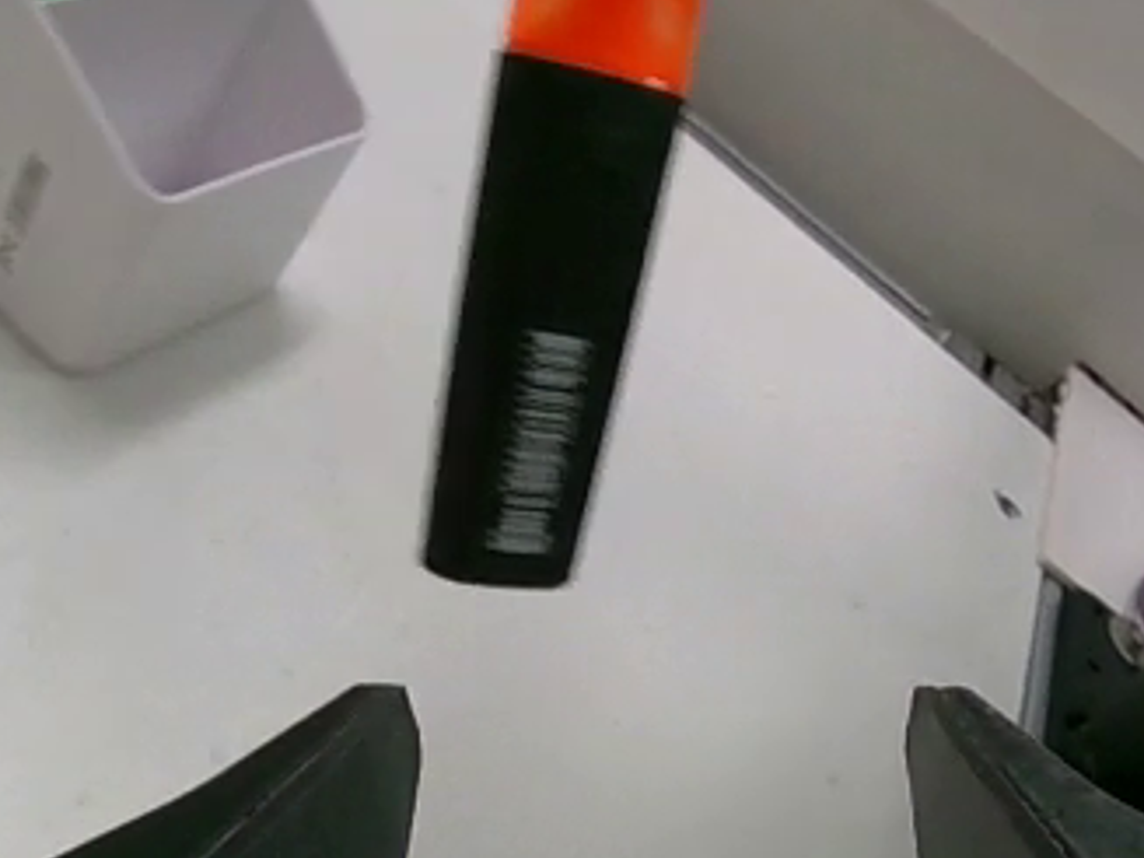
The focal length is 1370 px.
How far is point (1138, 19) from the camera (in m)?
0.66
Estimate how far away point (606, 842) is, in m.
0.40
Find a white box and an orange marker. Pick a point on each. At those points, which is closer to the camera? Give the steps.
White box: at (89, 110), depth: about 32.5 cm
Orange marker: at (596, 75), depth: about 17.7 cm
Compare the depths: 17.7 < 32.5
Answer: orange marker
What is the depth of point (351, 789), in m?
0.12
